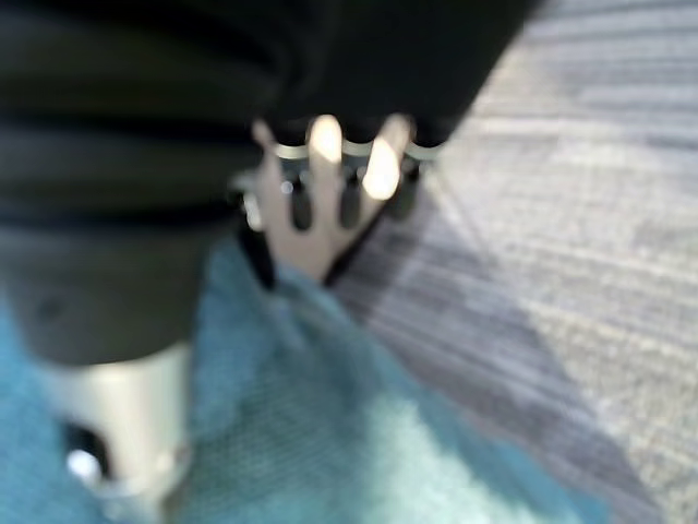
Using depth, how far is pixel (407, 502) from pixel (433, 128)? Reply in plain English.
About 13.3 cm, straight-line.
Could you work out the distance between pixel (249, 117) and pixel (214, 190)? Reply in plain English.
It comes to 1.4 cm.
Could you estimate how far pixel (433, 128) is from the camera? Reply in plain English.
Somewhere near 10.1 cm.
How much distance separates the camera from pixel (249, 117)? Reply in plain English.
It's about 5.6 cm away.
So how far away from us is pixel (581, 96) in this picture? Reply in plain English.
Its depth is about 45.5 cm.
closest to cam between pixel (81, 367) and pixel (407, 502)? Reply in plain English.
I'd say pixel (81, 367).
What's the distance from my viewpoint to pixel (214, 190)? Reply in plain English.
Approximately 6.1 cm.
